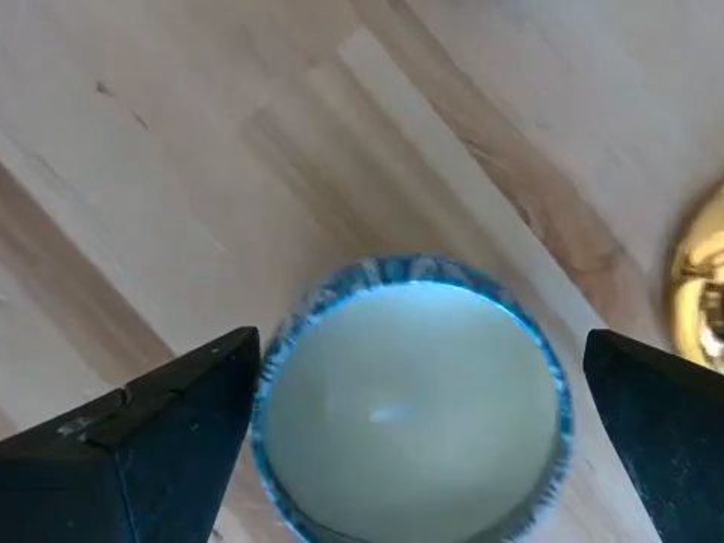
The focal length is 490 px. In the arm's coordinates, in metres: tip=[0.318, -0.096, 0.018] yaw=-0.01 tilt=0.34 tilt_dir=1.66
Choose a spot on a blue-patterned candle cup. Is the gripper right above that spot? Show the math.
Blue-patterned candle cup: at (412, 430)
Going straight down, the gripper lands at: (428, 361)
Error right in the image: about -0.004 m
Error up in the image: about -0.013 m
Image right, in the arm's axes = (cos(yaw), sin(yaw)) = (cos(-0.01), sin(-0.01)) = (1.000, -0.010)
Image up, in the arm's axes = (-sin(yaw), cos(yaw)) = (0.010, 1.000)
Move = error right * image right + error up * image up = -0.004 * (1.000, -0.010) + (-0.013) * (0.010, 1.000) = (-0.004, -0.013) m
Target = tip + move = (0.318, -0.096) + (-0.004, -0.013) = (0.314, -0.109) m
Length of the move = sqrt((-0.004)^2 + (-0.013)^2) = 0.014 m
Lined up (within 0.02 m)? 0.014 < 0.02, so yes
